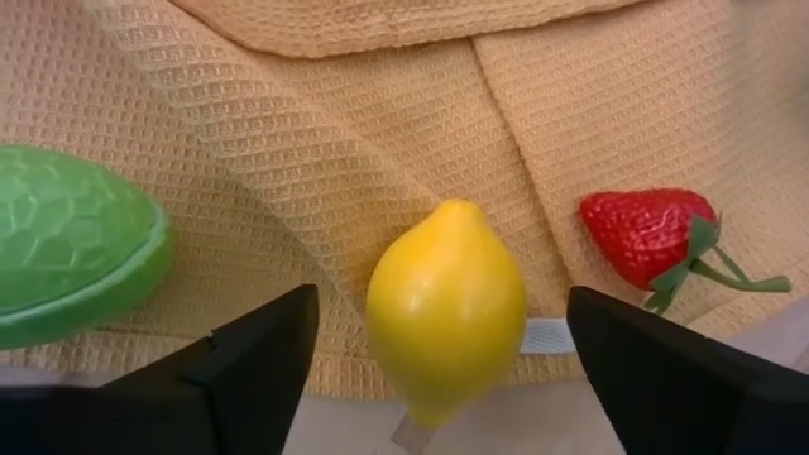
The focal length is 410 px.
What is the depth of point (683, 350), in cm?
6.9
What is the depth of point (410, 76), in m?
0.139
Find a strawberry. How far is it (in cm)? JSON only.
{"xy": [651, 236], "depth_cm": 11.6}
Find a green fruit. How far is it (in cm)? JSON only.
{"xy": [70, 258], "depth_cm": 8.6}
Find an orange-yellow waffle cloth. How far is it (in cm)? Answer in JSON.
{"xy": [316, 151], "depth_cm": 10.8}
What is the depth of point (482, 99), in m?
0.141
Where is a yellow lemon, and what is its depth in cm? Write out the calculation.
Position in the image: (445, 307)
Opposite edges: (395, 241), (496, 385)
Size in the image = sqrt((496 - 395)^2 + (385 - 241)^2) = 176 px
Physical size ≈ 4.7 cm
Depth = focal length * physical size / size in the image = 410 * 4.7 / 176 = 10.9 cm
